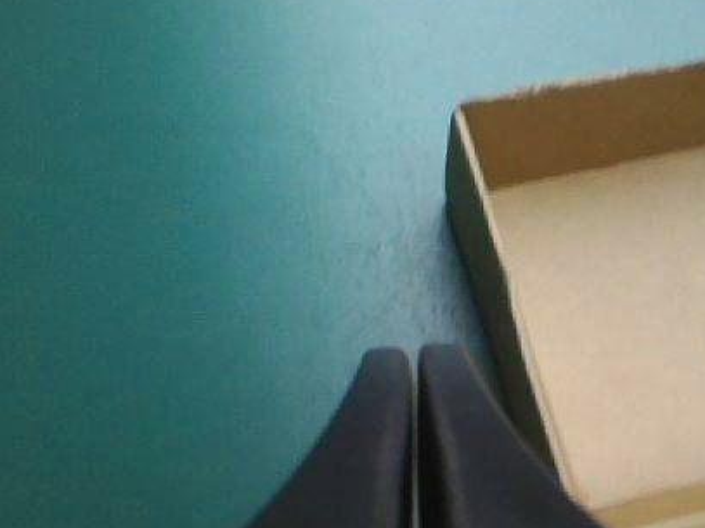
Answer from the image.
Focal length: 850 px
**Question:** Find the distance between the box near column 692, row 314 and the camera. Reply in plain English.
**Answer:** The camera is 17.4 inches from the box near column 692, row 314.

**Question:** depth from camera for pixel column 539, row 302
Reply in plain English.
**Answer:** About 17.9 inches.

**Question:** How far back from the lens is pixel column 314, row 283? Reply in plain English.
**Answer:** Pixel column 314, row 283 sits about 18.5 inches away.

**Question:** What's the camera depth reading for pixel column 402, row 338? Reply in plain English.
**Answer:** Looks like 17.9 inches.

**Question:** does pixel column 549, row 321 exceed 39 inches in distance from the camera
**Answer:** no

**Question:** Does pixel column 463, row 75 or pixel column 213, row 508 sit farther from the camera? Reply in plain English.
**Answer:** Pixel column 463, row 75 sits farther back.

